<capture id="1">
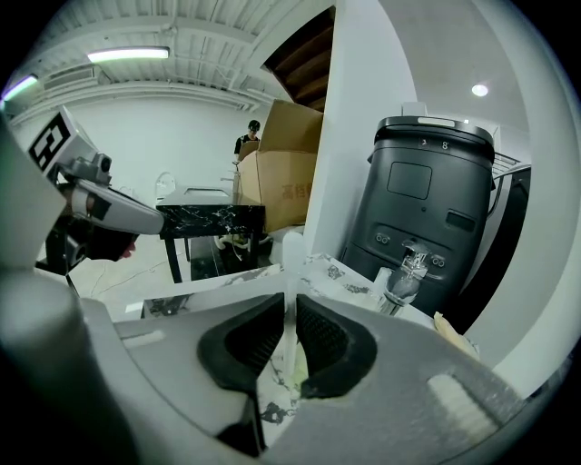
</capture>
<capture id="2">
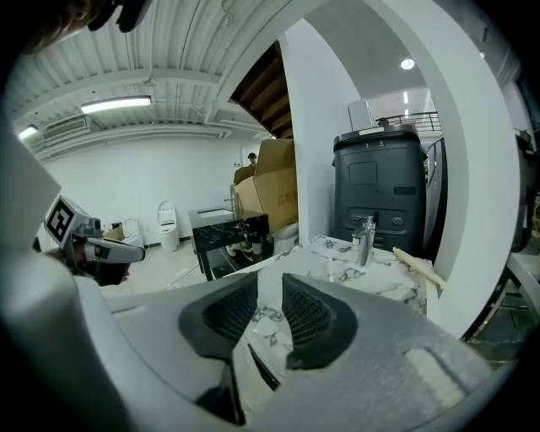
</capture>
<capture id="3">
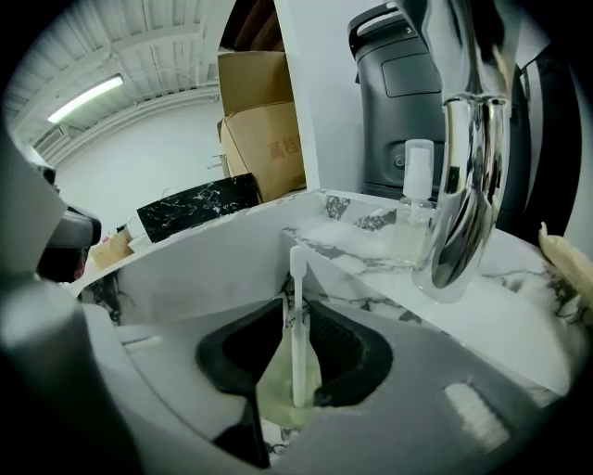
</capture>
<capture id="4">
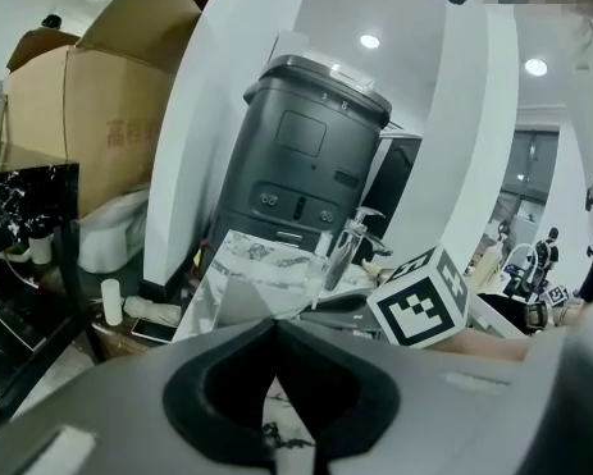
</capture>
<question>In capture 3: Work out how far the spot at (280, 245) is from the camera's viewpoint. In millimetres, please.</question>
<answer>roughly 223 mm</answer>
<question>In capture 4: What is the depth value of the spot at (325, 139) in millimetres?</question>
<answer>roughly 617 mm</answer>
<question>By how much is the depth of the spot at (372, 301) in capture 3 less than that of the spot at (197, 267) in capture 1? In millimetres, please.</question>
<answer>725 mm</answer>
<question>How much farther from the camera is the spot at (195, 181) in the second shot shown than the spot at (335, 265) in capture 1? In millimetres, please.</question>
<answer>2376 mm</answer>
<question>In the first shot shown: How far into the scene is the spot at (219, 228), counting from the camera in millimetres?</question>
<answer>roughly 592 mm</answer>
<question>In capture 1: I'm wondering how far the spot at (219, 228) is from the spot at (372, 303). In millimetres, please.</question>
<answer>roughly 630 mm</answer>
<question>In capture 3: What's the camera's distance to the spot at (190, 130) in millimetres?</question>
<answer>roughly 1679 mm</answer>
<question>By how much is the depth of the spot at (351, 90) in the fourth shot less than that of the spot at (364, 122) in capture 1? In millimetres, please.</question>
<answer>110 mm</answer>
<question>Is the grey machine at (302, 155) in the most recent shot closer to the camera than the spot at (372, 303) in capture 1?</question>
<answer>no</answer>
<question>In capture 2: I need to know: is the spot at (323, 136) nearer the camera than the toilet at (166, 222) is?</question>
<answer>yes</answer>
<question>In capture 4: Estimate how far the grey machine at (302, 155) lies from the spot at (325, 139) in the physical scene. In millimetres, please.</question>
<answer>roughly 98 mm</answer>
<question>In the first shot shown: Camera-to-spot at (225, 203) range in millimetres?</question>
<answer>roughly 587 mm</answer>
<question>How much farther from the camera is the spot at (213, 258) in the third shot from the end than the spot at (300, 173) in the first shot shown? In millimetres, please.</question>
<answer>451 mm</answer>
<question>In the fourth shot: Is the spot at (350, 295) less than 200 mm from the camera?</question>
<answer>no</answer>
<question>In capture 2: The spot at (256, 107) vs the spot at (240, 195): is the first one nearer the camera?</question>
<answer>no</answer>
